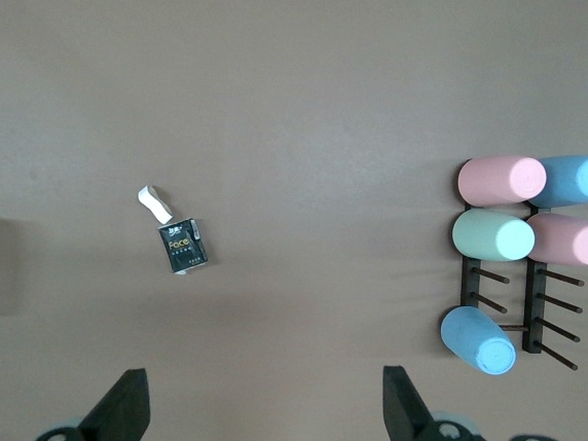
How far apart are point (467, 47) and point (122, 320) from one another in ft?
2.28

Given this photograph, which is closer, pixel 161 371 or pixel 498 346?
pixel 498 346

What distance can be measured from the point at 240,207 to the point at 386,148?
24.7 cm

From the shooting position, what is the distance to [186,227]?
608 millimetres

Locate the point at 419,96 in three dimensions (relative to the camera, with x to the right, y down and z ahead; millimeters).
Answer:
(196, -193, 622)

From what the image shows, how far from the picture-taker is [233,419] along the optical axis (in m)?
0.65

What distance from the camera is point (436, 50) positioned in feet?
2.03

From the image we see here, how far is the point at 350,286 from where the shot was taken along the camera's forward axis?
63.8 centimetres

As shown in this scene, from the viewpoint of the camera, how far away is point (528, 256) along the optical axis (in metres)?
0.62

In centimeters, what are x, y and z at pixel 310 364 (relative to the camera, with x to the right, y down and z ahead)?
(2.8, 23.5, 64.4)

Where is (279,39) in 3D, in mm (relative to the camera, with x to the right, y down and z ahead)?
(-23, -278, 616)

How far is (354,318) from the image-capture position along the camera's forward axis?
0.64 meters

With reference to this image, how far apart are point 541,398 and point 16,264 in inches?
34.93

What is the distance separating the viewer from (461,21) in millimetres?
616

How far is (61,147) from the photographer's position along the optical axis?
2.047ft

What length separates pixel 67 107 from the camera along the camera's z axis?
24.42 inches

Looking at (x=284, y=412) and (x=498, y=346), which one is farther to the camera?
(x=284, y=412)

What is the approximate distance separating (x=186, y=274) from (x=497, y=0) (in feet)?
2.12

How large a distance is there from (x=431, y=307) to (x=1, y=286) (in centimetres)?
69.7

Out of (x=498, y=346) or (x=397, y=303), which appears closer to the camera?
(x=498, y=346)

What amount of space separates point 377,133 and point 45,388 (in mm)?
680
